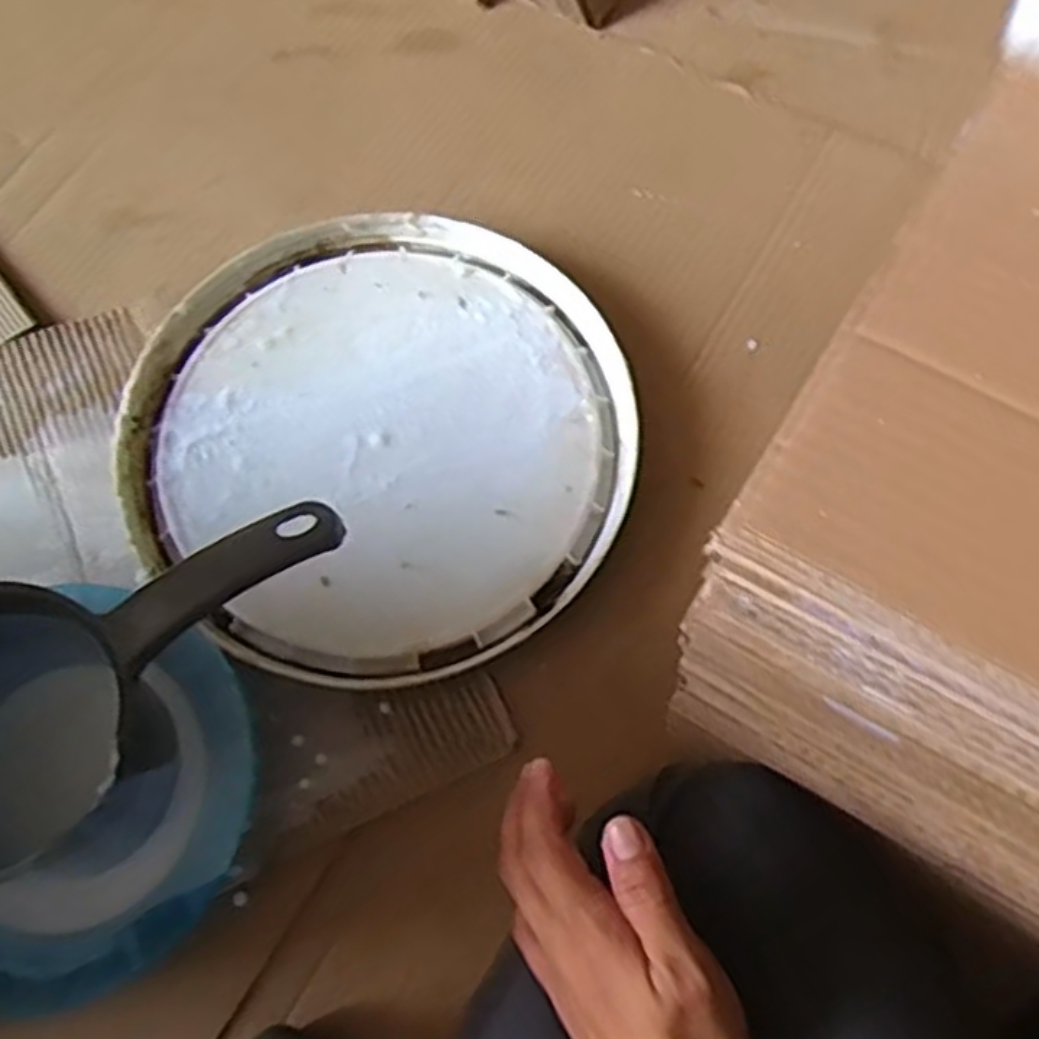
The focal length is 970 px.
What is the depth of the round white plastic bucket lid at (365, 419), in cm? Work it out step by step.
Edge pixels: (112, 449), (639, 449)
Physical size ≈ 33.6 cm
Size in the image = 639 - 112 = 527 px
Depth = focal length · physical size / size in the image = 970 · 33.6 / 527 = 61.8 cm
